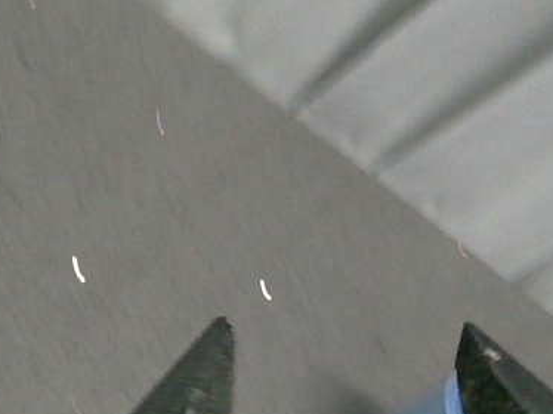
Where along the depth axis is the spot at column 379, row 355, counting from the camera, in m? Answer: 0.508 meters
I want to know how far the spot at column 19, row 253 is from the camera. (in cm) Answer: 33.9 centimeters
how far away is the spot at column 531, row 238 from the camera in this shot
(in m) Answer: 0.727 meters
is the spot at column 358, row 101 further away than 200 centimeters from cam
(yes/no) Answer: no
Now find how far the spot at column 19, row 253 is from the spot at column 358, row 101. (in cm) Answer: 39.3 centimeters
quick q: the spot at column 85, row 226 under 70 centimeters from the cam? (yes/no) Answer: yes
